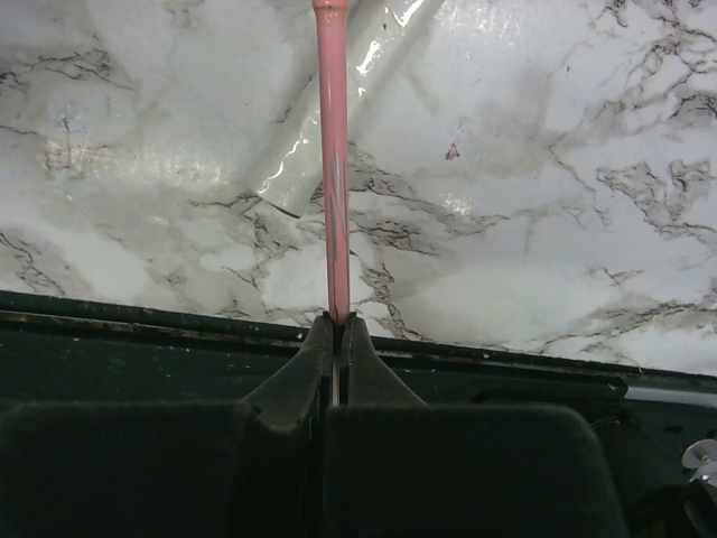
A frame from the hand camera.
Q1. Can you tell how far the spot at (x=149, y=392) is from the camera?
1. 415mm 2. 151mm 3. 250mm 4. 91mm
A1. 3.

Q2. The spot at (x=542, y=22) and the spot at (x=76, y=351): which is further from the camera?
1. the spot at (x=76, y=351) 2. the spot at (x=542, y=22)
A2. 1.

Q3. Give me the direct distance from the spot at (x=536, y=179) to the spot at (x=149, y=392).
1. 242mm 2. 167mm
A3. 1.

